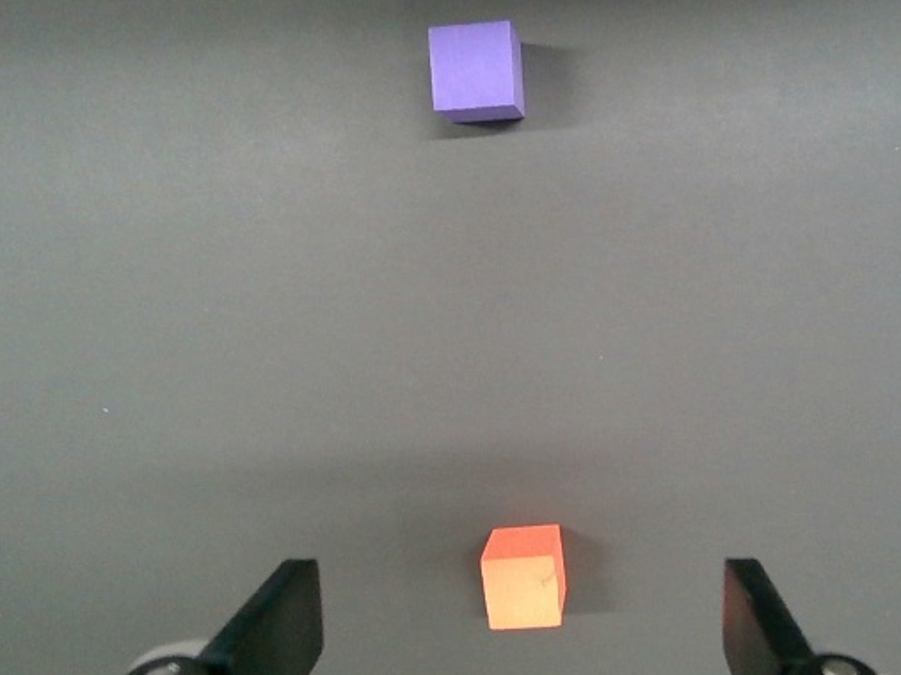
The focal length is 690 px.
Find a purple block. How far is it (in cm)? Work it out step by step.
Pixel: (475, 57)
Edges: (433, 75), (521, 69)
Apparent size = √((521 - 433)² + (75 - 69)²) = 88 px
Real size ≈ 6.6 cm
Distance from the camera = focal length · real size / apparent size = 690 · 6.6 / 88 = 51.8 cm
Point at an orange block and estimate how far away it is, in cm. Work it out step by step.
Pixel: (523, 560)
Edges: (520, 528), (527, 627)
Apparent size = √((527 - 520)² + (627 - 528)²) = 99 px
Real size ≈ 8.2 cm
Distance from the camera = focal length · real size / apparent size = 690 · 8.2 / 99 = 57.2 cm
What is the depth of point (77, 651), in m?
0.681
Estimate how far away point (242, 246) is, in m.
0.600
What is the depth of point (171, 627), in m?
0.667
